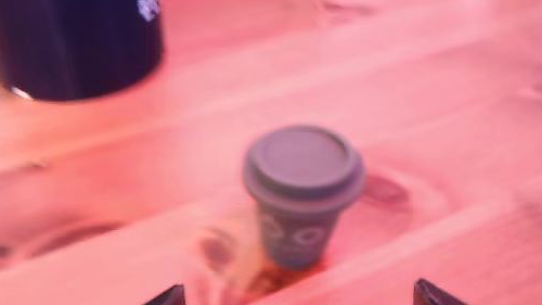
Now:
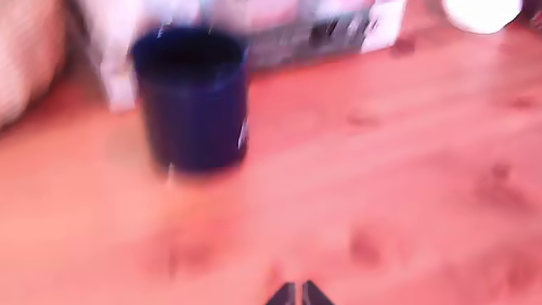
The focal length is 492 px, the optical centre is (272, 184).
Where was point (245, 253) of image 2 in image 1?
[159, 204]
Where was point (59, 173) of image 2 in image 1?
out of view
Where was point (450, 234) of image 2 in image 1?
[516, 155]
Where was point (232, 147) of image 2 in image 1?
[130, 22]
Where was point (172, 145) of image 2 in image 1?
[11, 15]
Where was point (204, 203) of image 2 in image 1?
[86, 127]
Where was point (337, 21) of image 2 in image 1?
out of view
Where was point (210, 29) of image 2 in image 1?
out of view
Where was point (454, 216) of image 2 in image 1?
[515, 128]
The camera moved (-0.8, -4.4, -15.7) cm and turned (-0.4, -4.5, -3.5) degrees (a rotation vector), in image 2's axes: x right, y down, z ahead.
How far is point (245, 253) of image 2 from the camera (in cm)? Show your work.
In image 1: (159, 204)
Lens distortion: small
Without the rotation = (159, 204) rotated by (0.4, 4.5, 3.5) degrees = (198, 195)
Parallax in y = 195 - 253 = -58 px
Pixels from centre = 195 - 184 = 11 px
Depth = (focal length * move down - pixels from centre * move ahead) / parallax = (492 * (-4.4) - 11 * (-15.7)) / (-58) = (-2164.8 - (-172.7)) / (-58) = -1992.1 / (-58) = 34.3 cm
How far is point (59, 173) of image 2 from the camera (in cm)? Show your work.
In image 1: out of view, so can't triangulate
Depth by eye ≈ 38.5 cm
